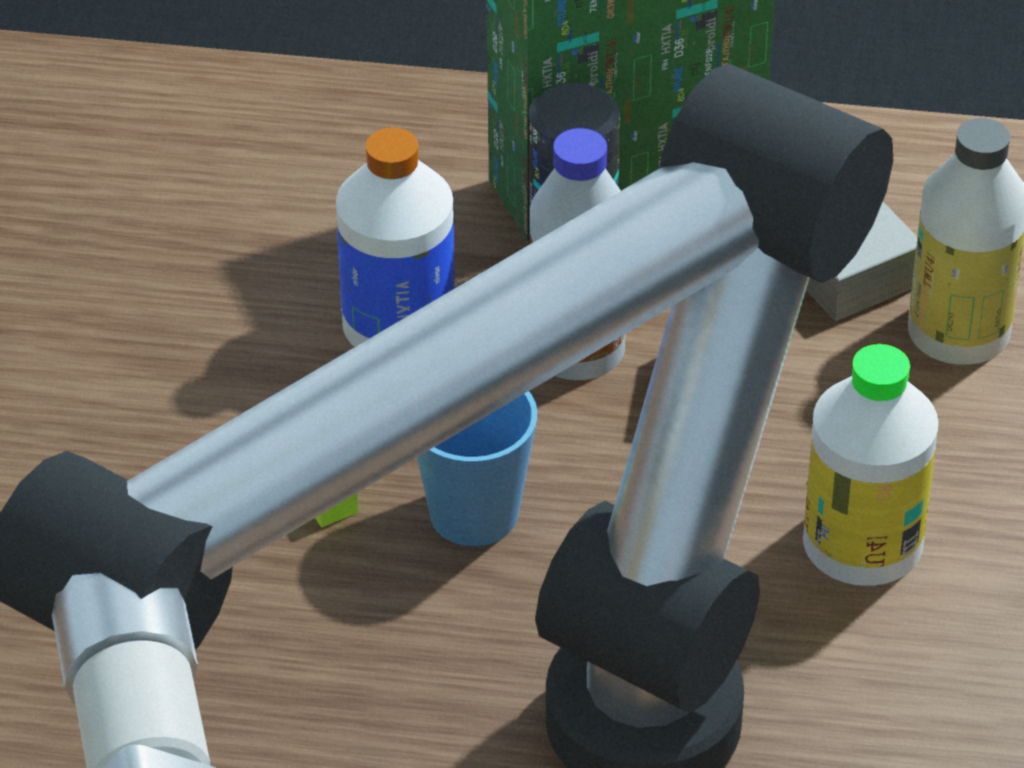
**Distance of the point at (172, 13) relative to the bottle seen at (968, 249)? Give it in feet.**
about 5.1 ft

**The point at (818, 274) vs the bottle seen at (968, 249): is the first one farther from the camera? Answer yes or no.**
no

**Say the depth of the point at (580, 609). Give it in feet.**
about 5.7 ft

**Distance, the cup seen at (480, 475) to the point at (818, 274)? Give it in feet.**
about 1.0 ft

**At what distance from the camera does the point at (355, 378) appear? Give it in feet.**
about 5.3 ft

